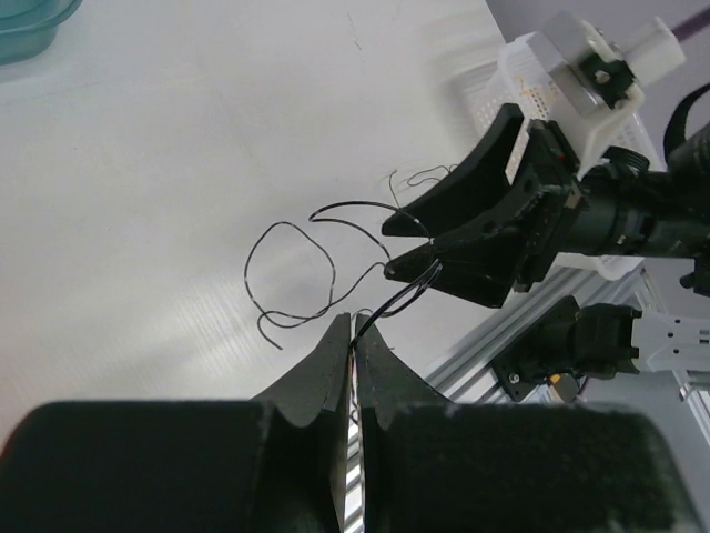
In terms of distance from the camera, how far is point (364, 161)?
1.834ft

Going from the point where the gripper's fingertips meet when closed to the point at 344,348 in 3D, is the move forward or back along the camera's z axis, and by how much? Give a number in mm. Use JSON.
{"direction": "back", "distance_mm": 40}

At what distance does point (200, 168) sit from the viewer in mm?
465

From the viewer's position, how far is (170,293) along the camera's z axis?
43.1 centimetres

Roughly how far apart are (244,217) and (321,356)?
1.311ft

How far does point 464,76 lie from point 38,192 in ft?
1.91

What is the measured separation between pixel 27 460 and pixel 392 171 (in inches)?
22.34

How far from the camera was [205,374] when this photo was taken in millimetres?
432

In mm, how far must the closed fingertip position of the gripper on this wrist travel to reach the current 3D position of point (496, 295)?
170

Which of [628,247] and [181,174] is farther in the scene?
[181,174]

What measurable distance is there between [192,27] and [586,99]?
452 millimetres

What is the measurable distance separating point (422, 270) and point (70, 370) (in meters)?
0.33

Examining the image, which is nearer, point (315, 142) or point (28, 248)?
point (28, 248)

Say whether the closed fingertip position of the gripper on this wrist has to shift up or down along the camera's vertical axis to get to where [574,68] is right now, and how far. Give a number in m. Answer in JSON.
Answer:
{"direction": "up", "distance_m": 0.115}

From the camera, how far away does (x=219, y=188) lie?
471 millimetres

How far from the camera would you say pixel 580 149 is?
22.8 centimetres

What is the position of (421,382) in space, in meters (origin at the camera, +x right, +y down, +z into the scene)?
(0.013, 0.022, 0.087)

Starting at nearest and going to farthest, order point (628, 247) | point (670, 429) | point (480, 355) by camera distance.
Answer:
point (628, 247) < point (480, 355) < point (670, 429)

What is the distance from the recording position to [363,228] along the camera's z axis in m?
0.54

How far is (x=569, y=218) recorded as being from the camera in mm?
234

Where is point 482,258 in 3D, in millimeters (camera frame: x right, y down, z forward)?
(78, -10, 273)

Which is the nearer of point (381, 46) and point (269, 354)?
point (269, 354)

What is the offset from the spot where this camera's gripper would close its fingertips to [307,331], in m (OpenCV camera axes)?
(-0.054, 0.047, 0.337)

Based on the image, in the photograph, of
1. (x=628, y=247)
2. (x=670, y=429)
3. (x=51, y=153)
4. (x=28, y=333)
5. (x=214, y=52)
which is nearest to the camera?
(x=628, y=247)

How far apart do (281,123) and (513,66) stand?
346mm

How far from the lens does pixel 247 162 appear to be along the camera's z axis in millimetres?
490

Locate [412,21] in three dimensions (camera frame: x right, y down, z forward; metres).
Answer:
(0.081, -0.374, 0.642)
